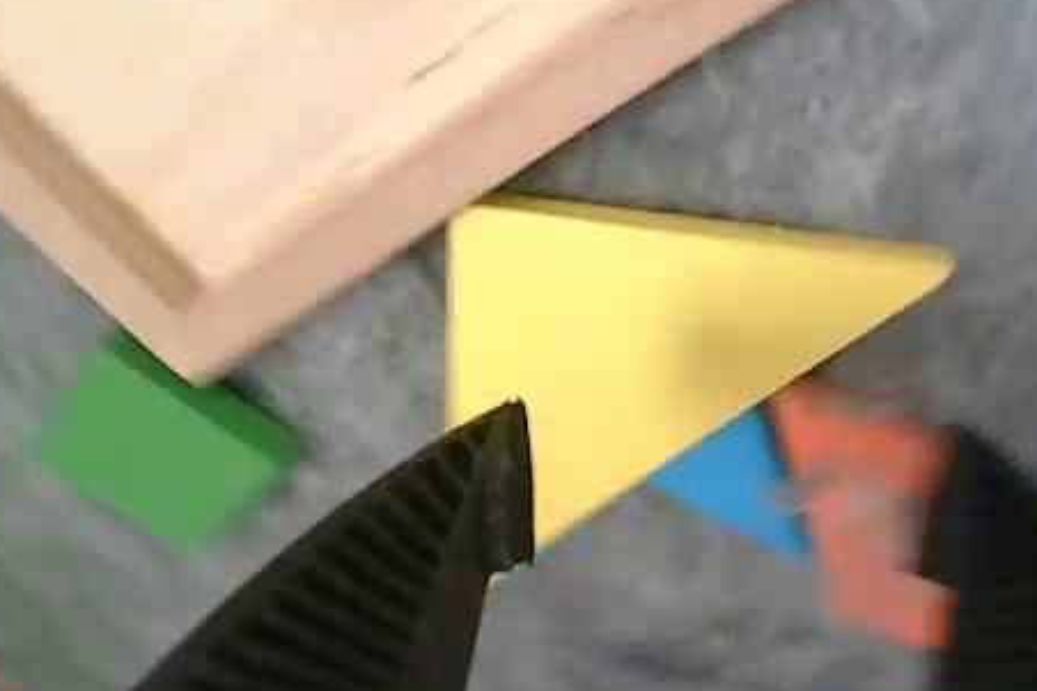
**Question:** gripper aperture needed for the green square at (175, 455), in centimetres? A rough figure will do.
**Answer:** 4

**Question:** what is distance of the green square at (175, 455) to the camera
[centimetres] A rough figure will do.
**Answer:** 18

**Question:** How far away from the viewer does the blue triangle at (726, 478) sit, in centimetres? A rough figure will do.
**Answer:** 17

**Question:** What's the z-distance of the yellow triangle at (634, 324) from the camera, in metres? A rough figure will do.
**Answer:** 0.15

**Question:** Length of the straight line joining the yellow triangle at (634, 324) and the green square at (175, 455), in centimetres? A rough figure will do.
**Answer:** 9

